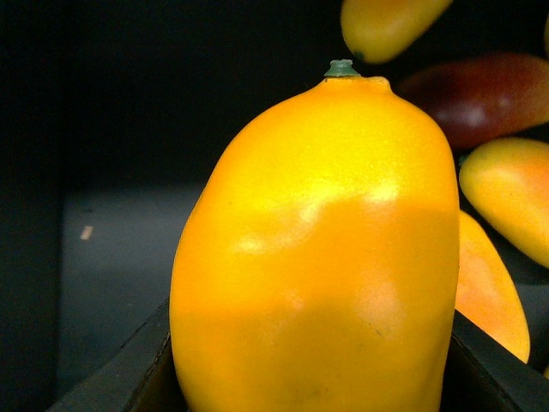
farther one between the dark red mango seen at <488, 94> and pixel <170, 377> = dark red mango seen at <488, 94>
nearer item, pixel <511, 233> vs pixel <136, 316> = pixel <511, 233>
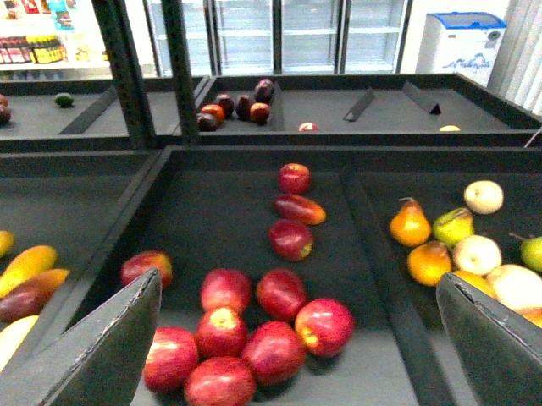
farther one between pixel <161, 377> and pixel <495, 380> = pixel <161, 377>
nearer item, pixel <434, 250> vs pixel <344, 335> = pixel <344, 335>
